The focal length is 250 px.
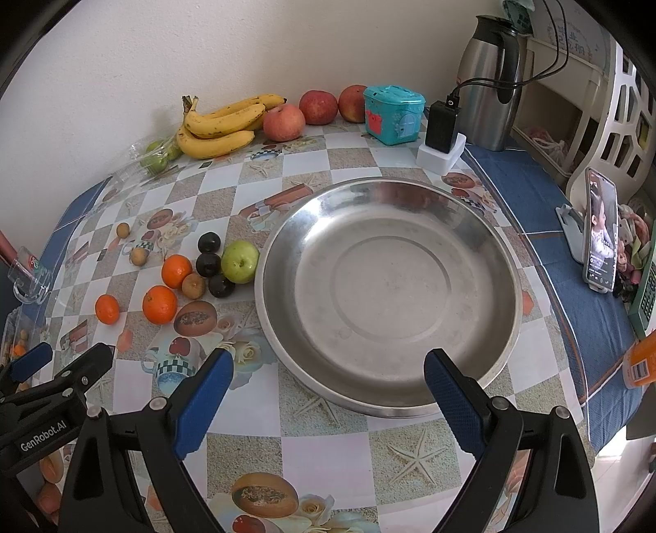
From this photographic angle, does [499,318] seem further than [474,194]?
No

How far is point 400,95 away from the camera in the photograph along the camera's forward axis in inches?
11.01

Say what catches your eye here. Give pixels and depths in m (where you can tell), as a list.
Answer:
- steel kettle [490, 82]
- wide steel plate [472, 287]: 0.212 m
- stand [572, 234]
- charger block [442, 142]: 0.274 m
- teal box [392, 114]: 0.297 m

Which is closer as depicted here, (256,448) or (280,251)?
(256,448)

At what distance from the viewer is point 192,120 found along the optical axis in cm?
34.3

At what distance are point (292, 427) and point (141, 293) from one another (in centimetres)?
23.5

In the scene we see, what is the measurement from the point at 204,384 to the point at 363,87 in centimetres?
49.8

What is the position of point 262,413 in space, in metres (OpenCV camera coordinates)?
(-0.050, 0.103, 0.174)

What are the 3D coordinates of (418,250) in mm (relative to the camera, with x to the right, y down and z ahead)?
(92, -32, 240)

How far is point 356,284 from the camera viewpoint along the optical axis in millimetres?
226

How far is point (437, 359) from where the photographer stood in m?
0.096

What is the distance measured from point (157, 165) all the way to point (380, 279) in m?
0.469

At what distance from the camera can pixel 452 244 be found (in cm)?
23.8

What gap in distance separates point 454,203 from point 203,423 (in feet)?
0.900

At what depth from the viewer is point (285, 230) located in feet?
0.755

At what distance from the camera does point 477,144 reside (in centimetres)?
35.1

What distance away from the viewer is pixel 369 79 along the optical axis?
391mm

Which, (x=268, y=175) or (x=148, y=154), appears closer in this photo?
(x=268, y=175)
